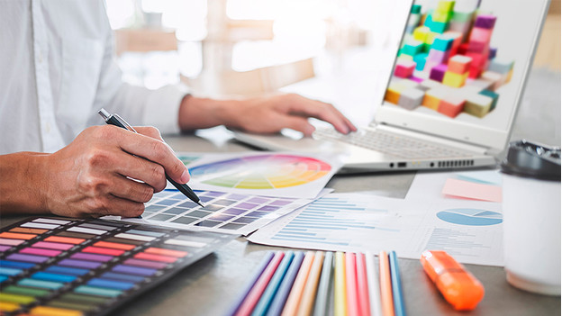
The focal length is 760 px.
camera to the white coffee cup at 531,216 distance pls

53.3 centimetres

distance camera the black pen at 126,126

71.5 centimetres

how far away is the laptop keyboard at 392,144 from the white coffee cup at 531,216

45.1 centimetres

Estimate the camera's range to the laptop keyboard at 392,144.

97.9 centimetres

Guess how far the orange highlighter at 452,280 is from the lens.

54.3 centimetres

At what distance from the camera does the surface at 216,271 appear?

58.8 centimetres

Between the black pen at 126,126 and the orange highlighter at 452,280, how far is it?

34.0 centimetres

